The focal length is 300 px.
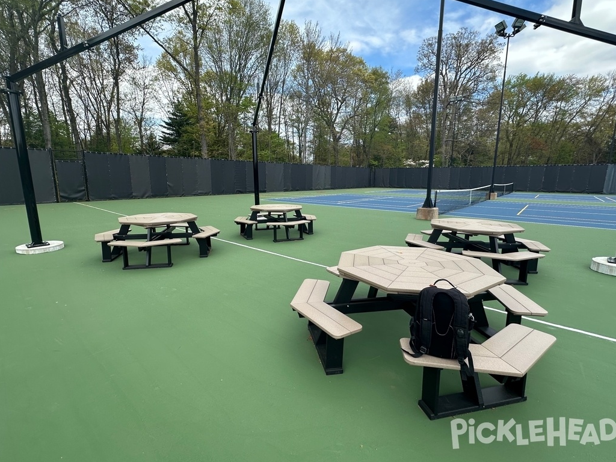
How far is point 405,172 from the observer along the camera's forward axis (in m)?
34.4

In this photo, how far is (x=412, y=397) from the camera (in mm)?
1971

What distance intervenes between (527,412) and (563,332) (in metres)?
1.43

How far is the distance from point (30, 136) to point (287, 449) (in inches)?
1278

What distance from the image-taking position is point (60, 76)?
20982 mm

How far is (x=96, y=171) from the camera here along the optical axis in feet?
53.2

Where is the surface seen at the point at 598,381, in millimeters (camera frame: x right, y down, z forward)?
(2070, 1066, 2149)

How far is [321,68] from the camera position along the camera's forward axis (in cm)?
3069

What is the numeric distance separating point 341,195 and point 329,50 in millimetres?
18469

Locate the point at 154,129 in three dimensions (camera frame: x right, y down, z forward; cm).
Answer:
(-1656, -1099, 3189)

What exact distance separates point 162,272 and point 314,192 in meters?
21.3

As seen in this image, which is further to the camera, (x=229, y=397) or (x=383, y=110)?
(x=383, y=110)

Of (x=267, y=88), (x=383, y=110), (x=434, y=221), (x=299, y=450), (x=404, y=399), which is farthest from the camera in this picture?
(x=383, y=110)

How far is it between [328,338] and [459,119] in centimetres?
3669

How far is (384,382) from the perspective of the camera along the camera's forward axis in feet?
6.98

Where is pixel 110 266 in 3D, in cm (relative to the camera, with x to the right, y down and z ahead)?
(-320, 56, 479)

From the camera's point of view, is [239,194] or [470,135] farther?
[470,135]

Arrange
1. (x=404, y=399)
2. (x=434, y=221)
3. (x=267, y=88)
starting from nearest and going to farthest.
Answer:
(x=404, y=399)
(x=434, y=221)
(x=267, y=88)

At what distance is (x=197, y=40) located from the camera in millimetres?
20890

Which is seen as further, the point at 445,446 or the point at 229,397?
the point at 229,397

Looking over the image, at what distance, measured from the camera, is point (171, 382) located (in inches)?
82.8

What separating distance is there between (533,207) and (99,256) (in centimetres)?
1642

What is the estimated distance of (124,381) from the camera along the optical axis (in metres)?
2.11
